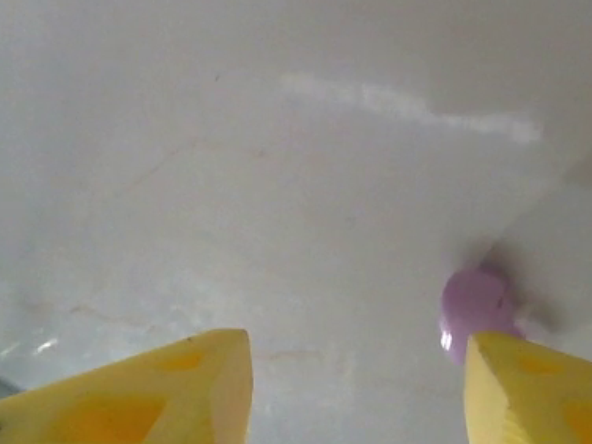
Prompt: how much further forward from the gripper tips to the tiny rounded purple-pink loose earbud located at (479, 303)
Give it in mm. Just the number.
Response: 28

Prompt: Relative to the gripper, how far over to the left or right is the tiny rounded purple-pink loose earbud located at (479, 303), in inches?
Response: right: 1.0

